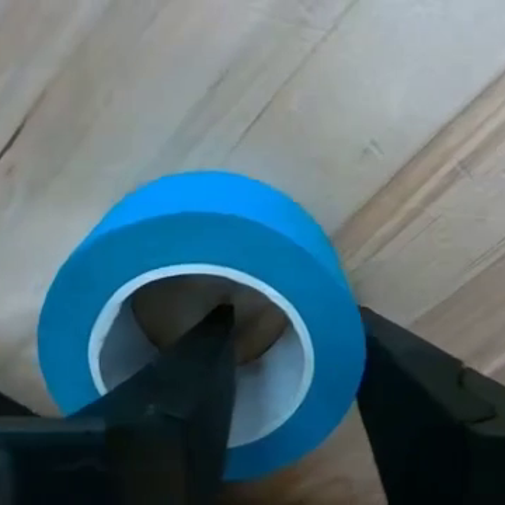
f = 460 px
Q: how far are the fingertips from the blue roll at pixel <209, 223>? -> 48 millimetres.
